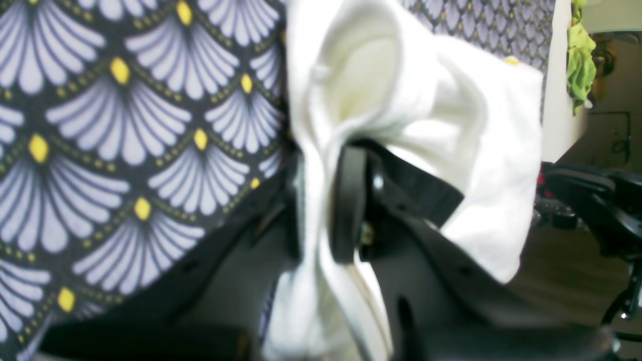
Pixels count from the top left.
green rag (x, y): <579, 64>
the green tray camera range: no green tray in view
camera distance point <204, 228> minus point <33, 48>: 3.2 centimeters
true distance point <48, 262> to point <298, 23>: 10.8 centimeters
